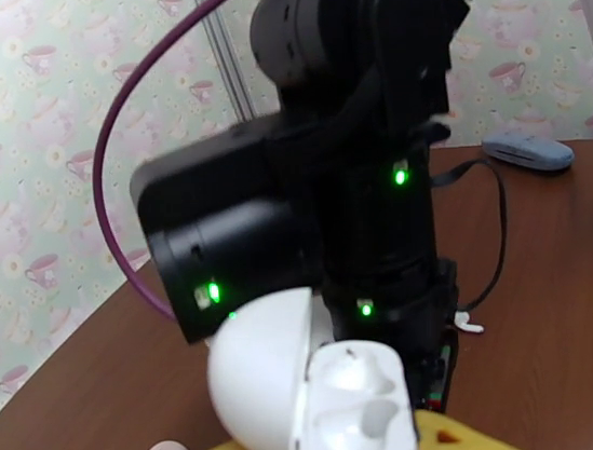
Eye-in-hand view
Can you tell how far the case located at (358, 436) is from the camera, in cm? ~6.7 cm.
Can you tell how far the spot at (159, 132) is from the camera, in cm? ~85.7 cm.
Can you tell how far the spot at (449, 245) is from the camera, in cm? ~50.8 cm.
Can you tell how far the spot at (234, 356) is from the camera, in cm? ~7.5 cm.
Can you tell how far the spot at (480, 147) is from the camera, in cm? ~69.8 cm.
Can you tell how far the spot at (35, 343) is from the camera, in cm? ~62.2 cm.
